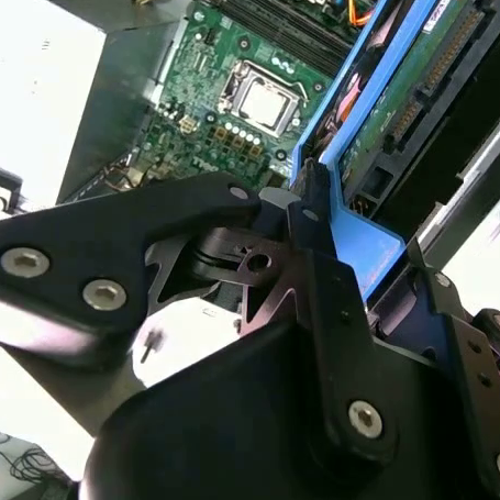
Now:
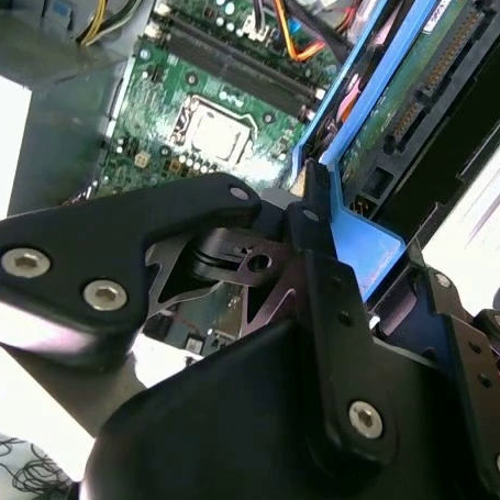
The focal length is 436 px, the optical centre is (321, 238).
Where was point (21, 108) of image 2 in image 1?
[93, 51]
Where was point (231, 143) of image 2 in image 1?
[279, 111]
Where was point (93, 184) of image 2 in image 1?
[134, 150]
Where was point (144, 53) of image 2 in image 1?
[198, 15]
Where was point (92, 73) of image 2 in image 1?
[152, 28]
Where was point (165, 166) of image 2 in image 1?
[210, 133]
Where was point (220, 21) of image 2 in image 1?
out of view
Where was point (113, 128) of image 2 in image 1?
[160, 92]
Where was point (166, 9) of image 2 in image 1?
out of view
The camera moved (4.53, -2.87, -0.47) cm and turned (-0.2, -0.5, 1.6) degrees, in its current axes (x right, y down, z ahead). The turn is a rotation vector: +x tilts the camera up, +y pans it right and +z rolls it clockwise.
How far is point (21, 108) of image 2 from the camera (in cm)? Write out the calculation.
Same point in image 1: (93, 51)
Lens distortion: small
Without the rotation = (93, 51) rotated by (0.2, 0.5, -1.6) degrees = (92, 56)
Shift in x = 92 - 21 = 71 px
Pixels from centre = 92 - 321 = -229 px
Depth = (focal length · move right - pixels from centre · move ahead) / shift = (436 · 4.53 - (-229) · (-0.47)) / 71 = (1975.08 - 107.63) / 71 = 1867.45 / 71 = 26.3 cm
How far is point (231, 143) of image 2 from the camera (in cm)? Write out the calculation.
Same point in image 1: (279, 111)
Lens distortion: small
Without the rotation = (279, 111) rotated by (0.2, 0.5, -1.6) degrees = (279, 111)
Shift in x = 279 - 231 = 48 px
Pixels from centre = 279 - 321 = -42 px
Depth = (focal length · move right - pixels from centre · move ahead) / shift = (436 · 4.53 - (-42) · (-0.47)) / 48 = (1975.08 - 19.74) / 48 = 1955.34 / 48 = 40.7 cm
